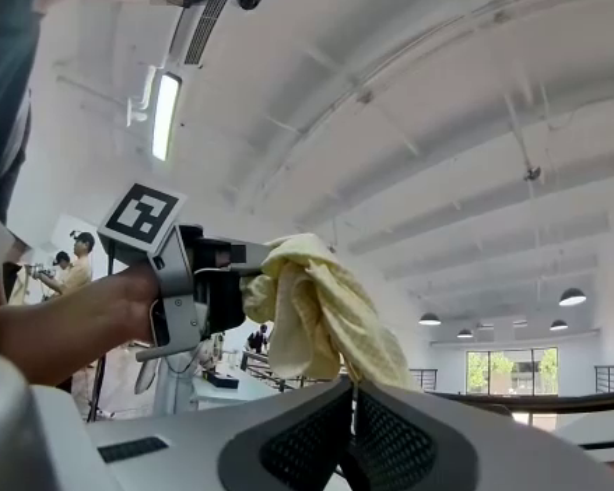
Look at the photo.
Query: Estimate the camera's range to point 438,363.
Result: Approx. 530 cm
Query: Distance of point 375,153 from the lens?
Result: Approx. 271 cm
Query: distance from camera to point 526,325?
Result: Approx. 378 cm
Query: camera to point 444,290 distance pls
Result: Approx. 483 cm
